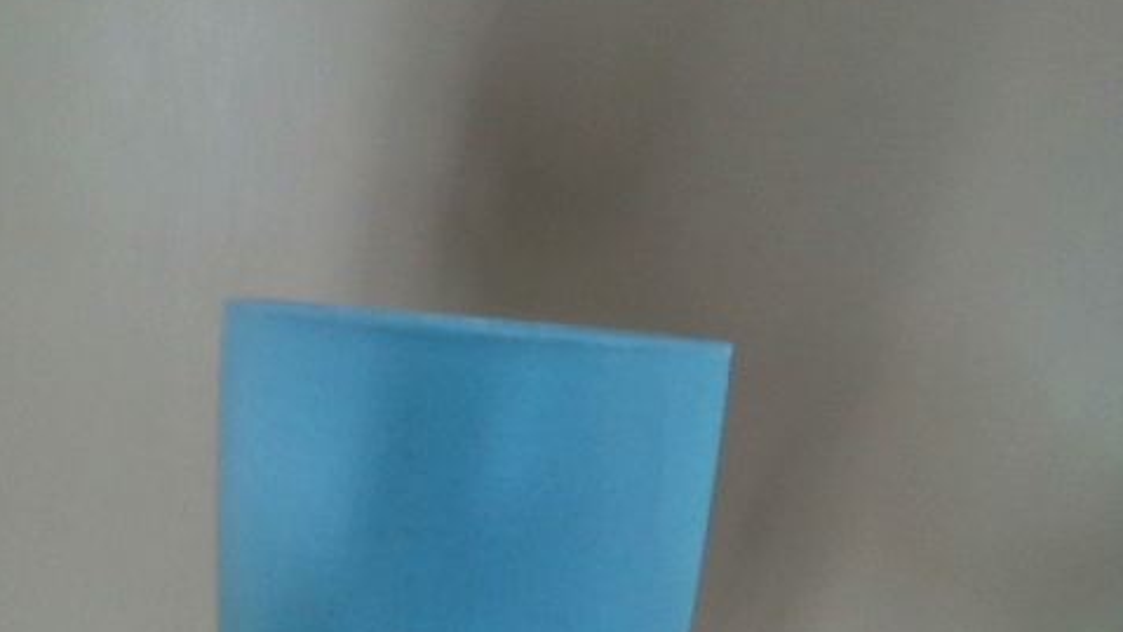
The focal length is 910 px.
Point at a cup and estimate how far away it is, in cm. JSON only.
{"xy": [468, 501], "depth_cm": 10.6}
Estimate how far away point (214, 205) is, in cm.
39.5
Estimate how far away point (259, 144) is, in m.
0.39
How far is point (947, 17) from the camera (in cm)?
42.3
